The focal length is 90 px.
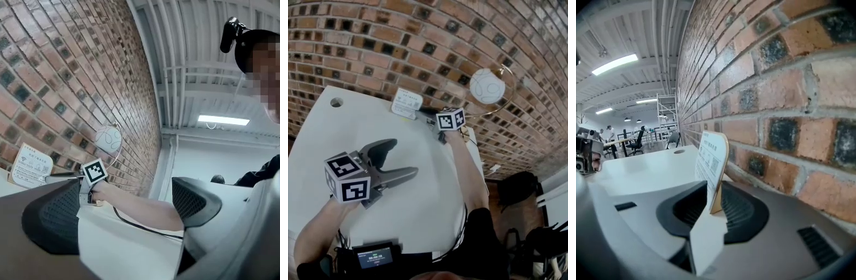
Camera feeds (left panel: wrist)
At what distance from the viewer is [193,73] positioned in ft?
4.294

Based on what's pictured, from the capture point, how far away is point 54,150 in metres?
0.291

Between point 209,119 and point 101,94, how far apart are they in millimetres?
2158

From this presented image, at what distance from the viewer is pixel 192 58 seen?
129.3cm

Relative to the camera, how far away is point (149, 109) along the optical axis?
1429 millimetres

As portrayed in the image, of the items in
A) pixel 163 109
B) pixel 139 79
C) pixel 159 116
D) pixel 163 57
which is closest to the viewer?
pixel 139 79

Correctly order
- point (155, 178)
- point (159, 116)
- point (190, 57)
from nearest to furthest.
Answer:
point (190, 57) < point (159, 116) < point (155, 178)

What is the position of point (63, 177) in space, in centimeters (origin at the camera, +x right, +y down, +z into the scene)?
(-22.4, 12.0, 22.6)

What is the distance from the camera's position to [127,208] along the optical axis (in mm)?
241

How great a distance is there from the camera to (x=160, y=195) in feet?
7.935

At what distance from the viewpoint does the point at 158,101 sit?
6.068ft

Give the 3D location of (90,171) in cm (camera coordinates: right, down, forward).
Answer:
(-14.7, 10.0, 26.1)

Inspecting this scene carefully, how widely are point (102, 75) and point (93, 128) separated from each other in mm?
315

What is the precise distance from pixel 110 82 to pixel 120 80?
0.132m

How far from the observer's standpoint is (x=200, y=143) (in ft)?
9.563

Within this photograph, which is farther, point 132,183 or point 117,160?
point 132,183

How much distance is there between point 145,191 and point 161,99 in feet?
7.328

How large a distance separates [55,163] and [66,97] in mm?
280

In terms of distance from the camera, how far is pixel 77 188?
0.234 feet

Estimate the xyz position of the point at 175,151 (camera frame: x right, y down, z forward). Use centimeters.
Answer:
(109.2, 34.4, 289.5)

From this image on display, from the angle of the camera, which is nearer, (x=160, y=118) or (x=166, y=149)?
(x=160, y=118)

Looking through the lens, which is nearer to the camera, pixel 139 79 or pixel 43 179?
pixel 43 179

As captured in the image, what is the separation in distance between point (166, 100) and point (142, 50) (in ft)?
3.591
